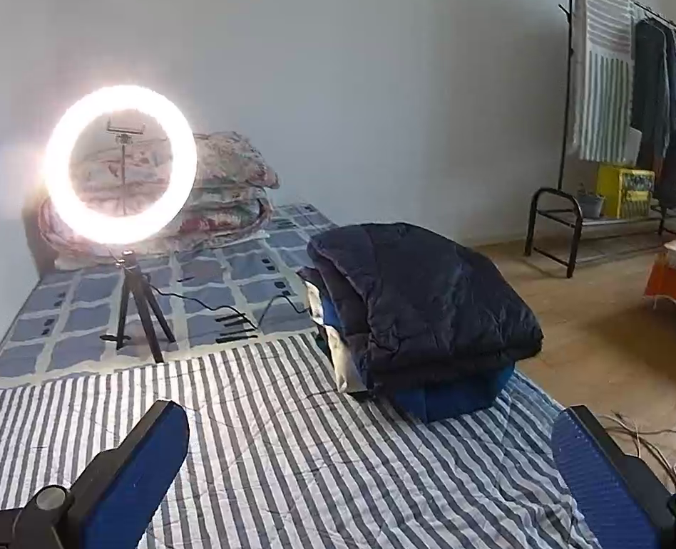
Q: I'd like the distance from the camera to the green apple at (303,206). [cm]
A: Not in this picture.
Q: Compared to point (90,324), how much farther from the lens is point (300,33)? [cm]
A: About 72.3cm.
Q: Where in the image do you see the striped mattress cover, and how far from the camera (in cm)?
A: (336,545), 39.6cm
